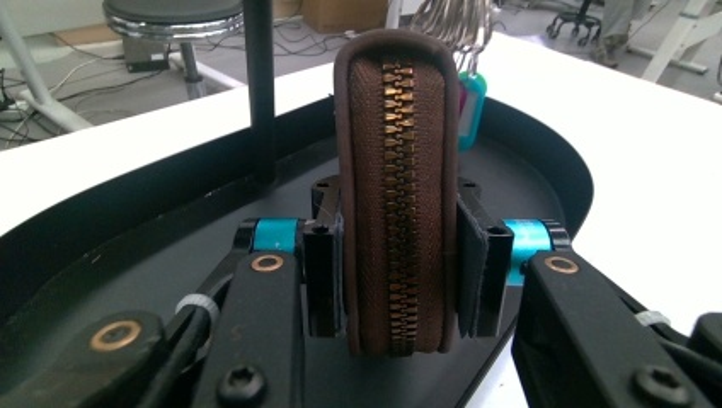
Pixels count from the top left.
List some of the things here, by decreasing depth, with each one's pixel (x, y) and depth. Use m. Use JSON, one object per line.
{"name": "office chair", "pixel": [579, 19], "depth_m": 2.734}
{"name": "teal plastic tag", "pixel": [474, 87], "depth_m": 0.209}
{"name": "black tray", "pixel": [143, 238], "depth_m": 0.168}

